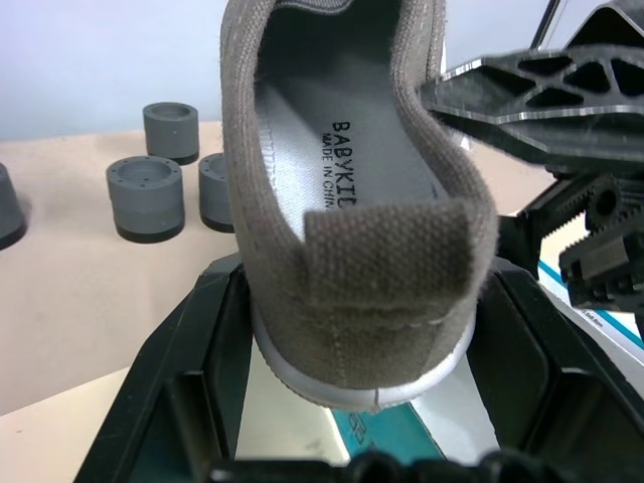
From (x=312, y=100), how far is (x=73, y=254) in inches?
11.79

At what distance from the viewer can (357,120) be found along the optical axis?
118 millimetres

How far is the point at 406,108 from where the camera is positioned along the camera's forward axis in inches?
2.79

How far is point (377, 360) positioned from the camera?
0.07 meters

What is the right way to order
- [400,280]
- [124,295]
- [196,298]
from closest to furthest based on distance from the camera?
[400,280]
[196,298]
[124,295]

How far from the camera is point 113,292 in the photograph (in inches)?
12.05

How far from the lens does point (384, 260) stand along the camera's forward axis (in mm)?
52

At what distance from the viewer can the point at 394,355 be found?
0.07 m

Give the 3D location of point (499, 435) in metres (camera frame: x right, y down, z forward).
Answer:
(0.034, 0.037, 0.076)

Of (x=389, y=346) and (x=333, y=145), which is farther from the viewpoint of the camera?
(x=333, y=145)

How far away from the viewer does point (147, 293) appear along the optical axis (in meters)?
0.31

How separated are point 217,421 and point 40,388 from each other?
0.773ft

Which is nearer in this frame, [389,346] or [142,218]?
[389,346]

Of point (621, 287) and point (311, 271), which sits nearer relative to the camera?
point (311, 271)

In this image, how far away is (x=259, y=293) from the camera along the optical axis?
6.7 cm

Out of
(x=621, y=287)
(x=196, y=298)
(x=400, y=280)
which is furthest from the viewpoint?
(x=621, y=287)

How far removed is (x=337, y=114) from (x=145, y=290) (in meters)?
0.25

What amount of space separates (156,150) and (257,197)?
1.459ft

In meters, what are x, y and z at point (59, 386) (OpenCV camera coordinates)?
(-0.160, 0.089, 0.240)

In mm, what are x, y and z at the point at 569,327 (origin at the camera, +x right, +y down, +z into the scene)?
(42, 15, 67)

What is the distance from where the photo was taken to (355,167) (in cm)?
11.3

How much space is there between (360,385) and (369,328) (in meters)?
0.02
